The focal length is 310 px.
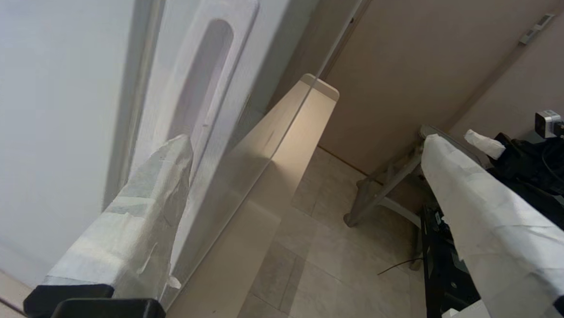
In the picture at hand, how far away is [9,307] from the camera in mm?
260

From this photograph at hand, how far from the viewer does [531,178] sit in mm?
637

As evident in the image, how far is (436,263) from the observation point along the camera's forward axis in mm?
646

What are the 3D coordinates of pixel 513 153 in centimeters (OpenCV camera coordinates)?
(47.5, -1.2, 63.9)

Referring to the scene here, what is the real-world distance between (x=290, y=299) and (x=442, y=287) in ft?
3.072

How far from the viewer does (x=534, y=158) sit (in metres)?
0.624

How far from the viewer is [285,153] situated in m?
0.650

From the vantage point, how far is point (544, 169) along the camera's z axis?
2.046 feet

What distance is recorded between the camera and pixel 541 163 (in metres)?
0.621

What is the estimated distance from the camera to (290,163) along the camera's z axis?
627mm

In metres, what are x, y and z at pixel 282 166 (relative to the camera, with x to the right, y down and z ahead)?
(0.000, 0.014, 0.610)

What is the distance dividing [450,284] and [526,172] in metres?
0.277

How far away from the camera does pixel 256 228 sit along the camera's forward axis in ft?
1.518

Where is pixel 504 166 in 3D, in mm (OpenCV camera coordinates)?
(462, 16, 647)
